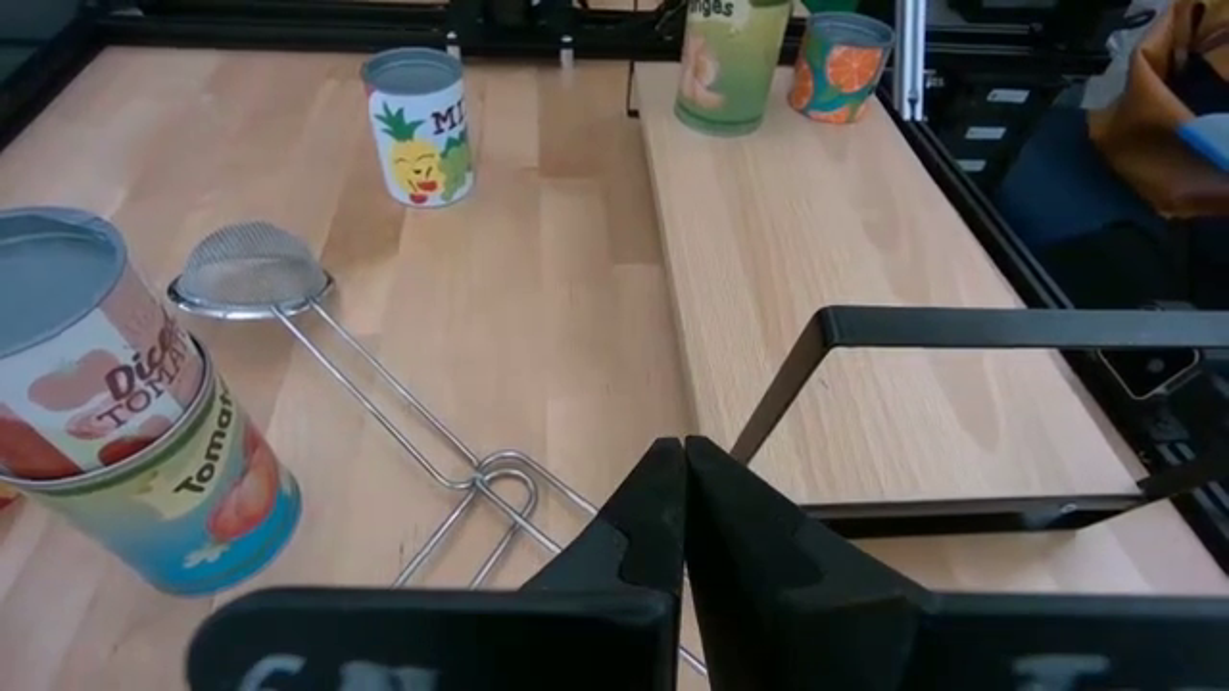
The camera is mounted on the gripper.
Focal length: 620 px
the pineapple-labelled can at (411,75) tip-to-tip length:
10.1cm
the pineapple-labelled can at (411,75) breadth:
5.9cm
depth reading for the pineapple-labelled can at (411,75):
39.6cm
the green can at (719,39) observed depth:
40.0cm
